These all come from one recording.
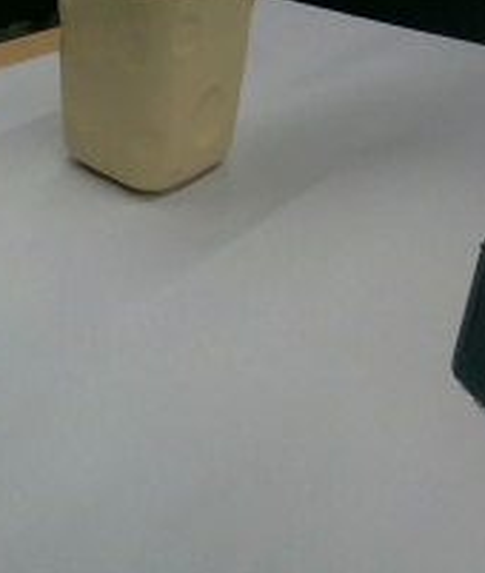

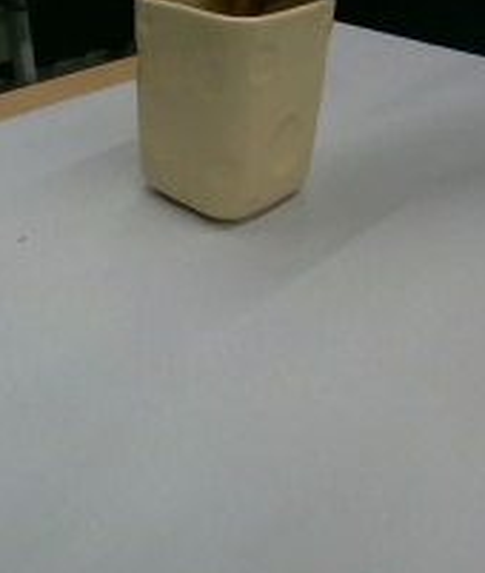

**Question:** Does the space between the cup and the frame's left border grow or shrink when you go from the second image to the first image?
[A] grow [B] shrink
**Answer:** [B]

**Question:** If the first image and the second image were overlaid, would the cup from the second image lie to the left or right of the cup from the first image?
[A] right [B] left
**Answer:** [A]

